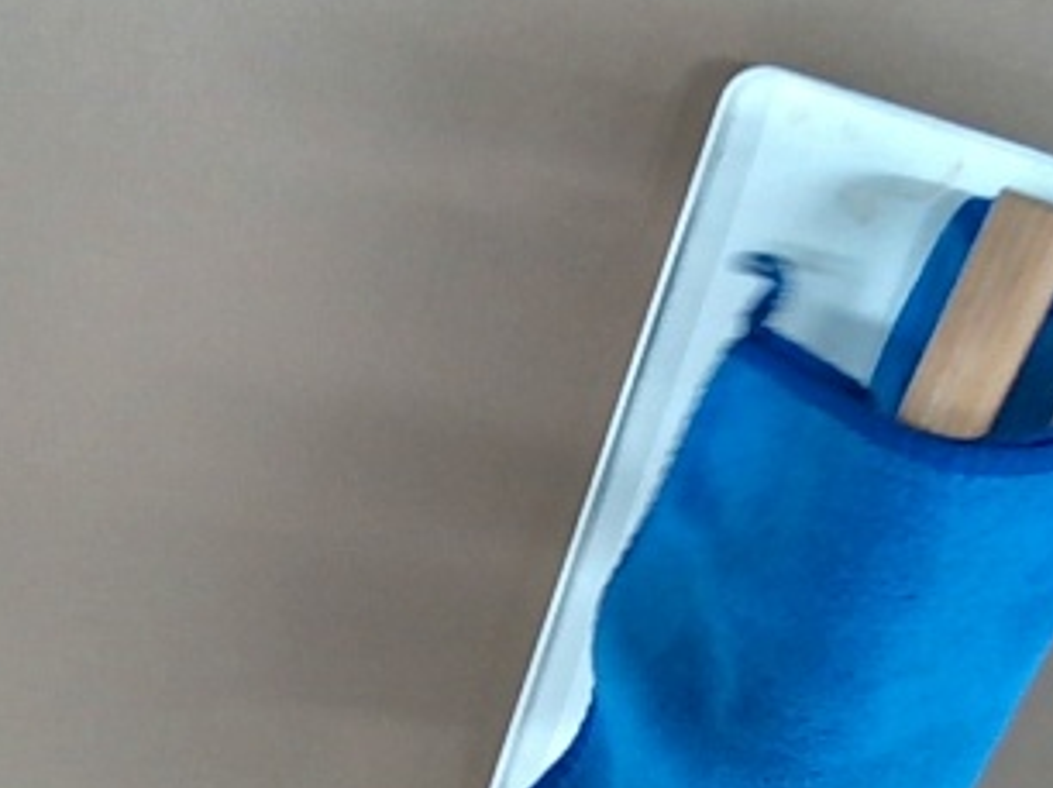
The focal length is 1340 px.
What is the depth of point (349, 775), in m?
0.42
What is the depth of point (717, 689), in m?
0.27
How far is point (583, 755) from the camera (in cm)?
33.0
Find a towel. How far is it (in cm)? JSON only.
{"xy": [841, 597], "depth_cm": 25.3}
